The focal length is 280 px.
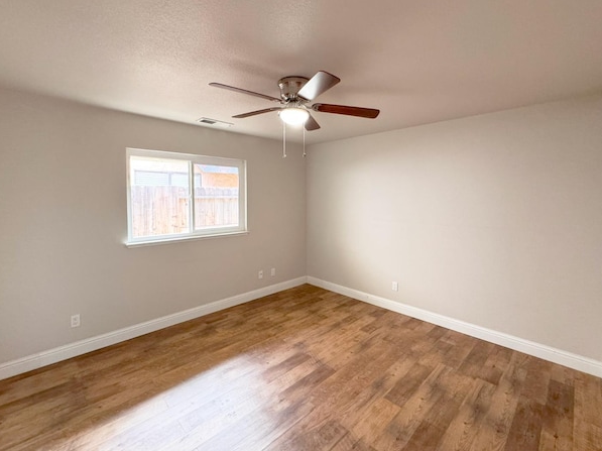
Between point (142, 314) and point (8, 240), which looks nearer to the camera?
point (8, 240)

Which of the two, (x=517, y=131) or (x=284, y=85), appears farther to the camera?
(x=517, y=131)

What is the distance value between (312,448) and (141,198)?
9.24 ft

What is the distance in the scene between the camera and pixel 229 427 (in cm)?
186

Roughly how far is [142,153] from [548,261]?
420cm

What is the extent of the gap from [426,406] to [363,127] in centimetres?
289

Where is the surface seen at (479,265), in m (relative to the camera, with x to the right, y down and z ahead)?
(1.90, 0.43, 3.06)

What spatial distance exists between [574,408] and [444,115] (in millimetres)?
2670

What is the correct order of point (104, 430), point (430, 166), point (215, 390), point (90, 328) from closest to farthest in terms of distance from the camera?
point (104, 430), point (215, 390), point (90, 328), point (430, 166)

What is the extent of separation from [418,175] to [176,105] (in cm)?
279

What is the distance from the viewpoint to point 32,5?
124 centimetres

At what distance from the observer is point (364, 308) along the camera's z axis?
3.88 meters

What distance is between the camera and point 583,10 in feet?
4.33

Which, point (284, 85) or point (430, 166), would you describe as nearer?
point (284, 85)

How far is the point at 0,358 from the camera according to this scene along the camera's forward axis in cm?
228

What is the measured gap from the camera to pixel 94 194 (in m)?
2.70

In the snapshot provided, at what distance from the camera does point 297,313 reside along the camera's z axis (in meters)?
3.69

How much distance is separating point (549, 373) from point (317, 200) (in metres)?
3.34

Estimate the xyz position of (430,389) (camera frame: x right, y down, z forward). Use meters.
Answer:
(1.01, 1.30, 2.25)

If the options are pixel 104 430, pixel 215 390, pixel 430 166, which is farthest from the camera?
pixel 430 166

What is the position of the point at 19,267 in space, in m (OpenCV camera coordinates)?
(-2.40, 0.36, 2.34)

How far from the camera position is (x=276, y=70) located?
6.20ft

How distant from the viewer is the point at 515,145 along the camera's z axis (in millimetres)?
2769
